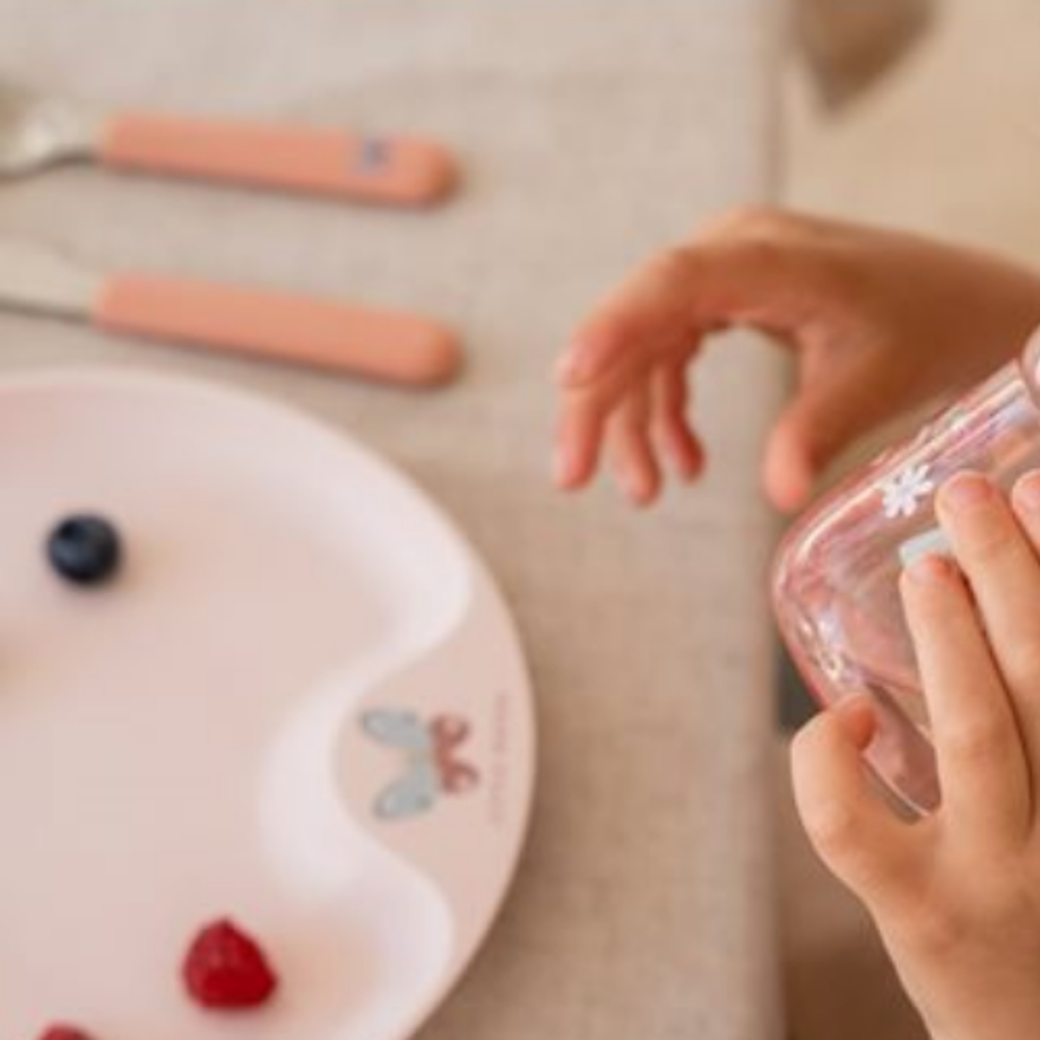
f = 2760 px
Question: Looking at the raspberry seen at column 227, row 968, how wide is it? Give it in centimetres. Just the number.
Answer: 1.7

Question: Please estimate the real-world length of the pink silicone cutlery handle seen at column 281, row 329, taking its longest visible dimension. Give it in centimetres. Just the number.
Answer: 8.0

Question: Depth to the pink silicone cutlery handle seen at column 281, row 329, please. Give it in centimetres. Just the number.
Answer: 60.7

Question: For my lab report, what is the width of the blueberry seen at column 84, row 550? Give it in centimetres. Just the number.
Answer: 1.5

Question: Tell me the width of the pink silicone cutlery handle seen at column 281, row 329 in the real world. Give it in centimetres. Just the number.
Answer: 1.4

